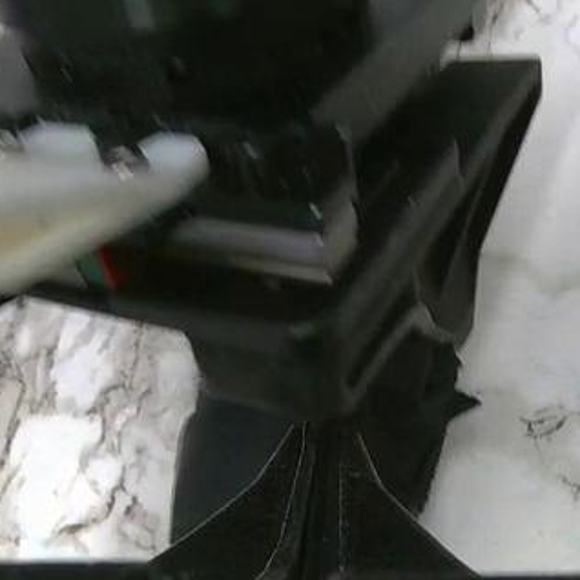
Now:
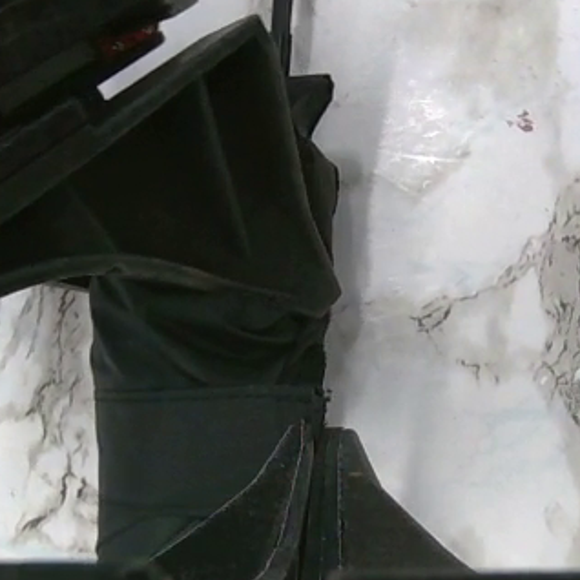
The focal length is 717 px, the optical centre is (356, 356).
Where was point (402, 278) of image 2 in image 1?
[521, 374]
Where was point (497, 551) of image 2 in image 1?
out of view
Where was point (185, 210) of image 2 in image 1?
moved
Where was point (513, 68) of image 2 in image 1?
out of view
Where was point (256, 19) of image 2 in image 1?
moved
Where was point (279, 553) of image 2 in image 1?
on the gripper
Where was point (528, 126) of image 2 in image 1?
out of view
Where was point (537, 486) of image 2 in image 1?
out of view
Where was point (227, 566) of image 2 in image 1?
on the gripper
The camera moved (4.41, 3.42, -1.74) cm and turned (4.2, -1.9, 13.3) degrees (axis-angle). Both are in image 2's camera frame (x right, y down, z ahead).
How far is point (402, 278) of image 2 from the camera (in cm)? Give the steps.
In image 1: (521, 374)
Lens distortion: small
With the camera's turn undone = (521, 374) rotated by (-4.2, 1.9, -13.3) degrees = (552, 385)
Shift in x = 552 - 402 = 150 px
Pixels from centre = 552 - 356 = 196 px
Depth = (focal length * move right - pixels from centre * move ahead) / shift = (717 * 4.41 - 196 * (-1.74)) / 150 = (3161.97 - (-341.04)) / 150 = 3503.01 / 150 = 23.4 cm
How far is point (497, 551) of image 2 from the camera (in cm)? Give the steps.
In image 1: out of view, so can't triangulate
Depth by eye ≈ 21.8 cm
